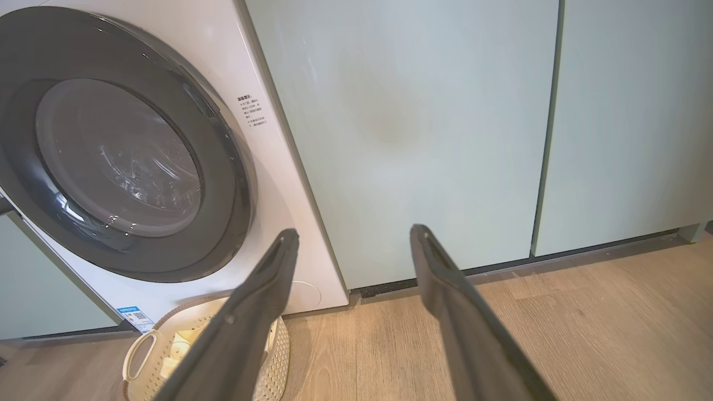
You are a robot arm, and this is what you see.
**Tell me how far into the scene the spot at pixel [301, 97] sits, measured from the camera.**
Estimated at 395 millimeters.

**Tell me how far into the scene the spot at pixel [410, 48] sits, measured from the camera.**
Estimated at 363 millimeters.

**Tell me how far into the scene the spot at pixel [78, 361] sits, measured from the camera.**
Estimated at 740 millimeters.

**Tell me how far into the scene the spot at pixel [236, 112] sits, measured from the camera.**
Estimated at 403 millimeters.

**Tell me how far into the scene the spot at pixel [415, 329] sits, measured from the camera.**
Estimated at 588 millimeters.

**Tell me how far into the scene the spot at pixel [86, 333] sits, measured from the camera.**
Estimated at 746 millimeters.

